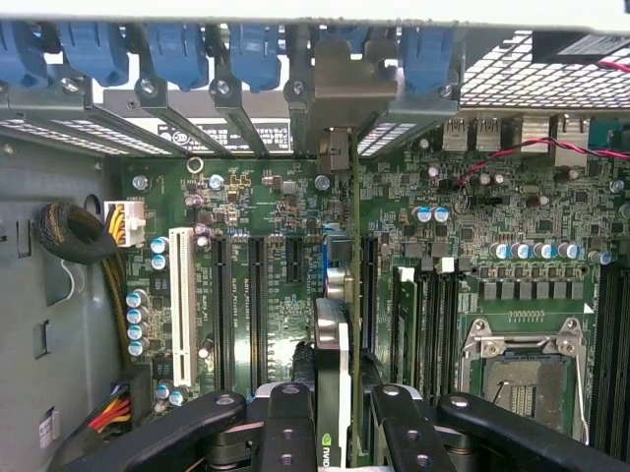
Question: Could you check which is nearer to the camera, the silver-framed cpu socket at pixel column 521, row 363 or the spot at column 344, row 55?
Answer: the spot at column 344, row 55

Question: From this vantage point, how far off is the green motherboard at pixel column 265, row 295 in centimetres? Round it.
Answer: 22 cm

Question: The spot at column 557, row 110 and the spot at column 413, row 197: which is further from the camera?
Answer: the spot at column 413, row 197

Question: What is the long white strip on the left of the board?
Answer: An expansion slot

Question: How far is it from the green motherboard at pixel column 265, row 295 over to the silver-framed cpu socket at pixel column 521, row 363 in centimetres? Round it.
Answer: 16 cm

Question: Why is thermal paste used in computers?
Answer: It fills tiny gaps between a chip and its cooler so heat transfers better.

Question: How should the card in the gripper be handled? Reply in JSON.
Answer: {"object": "graphics card", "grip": "hold by the edges or cover", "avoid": "touching the gold contacts or bending the board", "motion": "pull or push straight, without twisting"}

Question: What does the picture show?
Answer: A black gripper holds an NVIDIA card inside an open computer case, above a green circuit board with slots, connectors and cables.

